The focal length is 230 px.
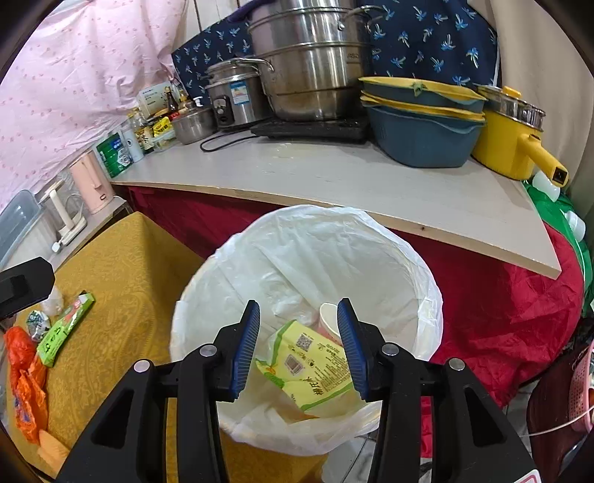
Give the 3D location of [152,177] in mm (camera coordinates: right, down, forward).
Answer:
(-415, -206, 534)

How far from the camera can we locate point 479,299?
1.117ft

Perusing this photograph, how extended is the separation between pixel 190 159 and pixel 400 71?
0.717m

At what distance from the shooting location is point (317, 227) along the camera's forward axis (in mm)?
279

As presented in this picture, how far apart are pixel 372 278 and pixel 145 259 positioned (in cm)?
35.1

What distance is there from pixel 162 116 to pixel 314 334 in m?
1.174

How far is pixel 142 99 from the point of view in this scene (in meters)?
0.783

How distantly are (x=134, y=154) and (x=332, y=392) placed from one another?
1.141m

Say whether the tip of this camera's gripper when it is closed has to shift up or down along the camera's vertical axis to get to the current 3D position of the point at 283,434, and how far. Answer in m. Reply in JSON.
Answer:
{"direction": "down", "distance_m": 0.090}

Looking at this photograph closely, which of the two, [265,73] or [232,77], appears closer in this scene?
[265,73]

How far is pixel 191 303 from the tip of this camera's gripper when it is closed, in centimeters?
15.0

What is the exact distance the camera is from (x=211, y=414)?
5.1cm

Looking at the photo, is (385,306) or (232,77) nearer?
(385,306)

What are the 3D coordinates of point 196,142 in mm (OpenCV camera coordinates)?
(-375, -395, 720)

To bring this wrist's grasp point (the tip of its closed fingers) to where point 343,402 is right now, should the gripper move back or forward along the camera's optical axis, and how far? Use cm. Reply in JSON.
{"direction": "forward", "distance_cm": 7.3}

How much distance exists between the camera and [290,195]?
30.6cm

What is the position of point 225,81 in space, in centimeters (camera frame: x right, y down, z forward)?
(-22.7, -51.8, 54.3)

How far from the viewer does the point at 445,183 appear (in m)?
0.286

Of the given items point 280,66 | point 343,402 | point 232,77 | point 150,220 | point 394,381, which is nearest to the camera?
point 394,381

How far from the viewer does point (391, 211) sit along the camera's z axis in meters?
0.252

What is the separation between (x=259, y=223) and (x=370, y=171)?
0.195 m

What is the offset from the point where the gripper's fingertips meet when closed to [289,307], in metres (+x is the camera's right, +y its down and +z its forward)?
(-0.015, 0.055, 0.228)

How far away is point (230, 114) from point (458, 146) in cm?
63.4

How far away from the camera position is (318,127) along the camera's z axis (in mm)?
419

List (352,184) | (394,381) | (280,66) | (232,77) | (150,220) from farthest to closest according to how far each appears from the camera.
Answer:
1. (232,77)
2. (150,220)
3. (280,66)
4. (352,184)
5. (394,381)

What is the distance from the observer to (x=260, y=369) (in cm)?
30.1

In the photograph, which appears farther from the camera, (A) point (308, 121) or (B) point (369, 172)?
(A) point (308, 121)
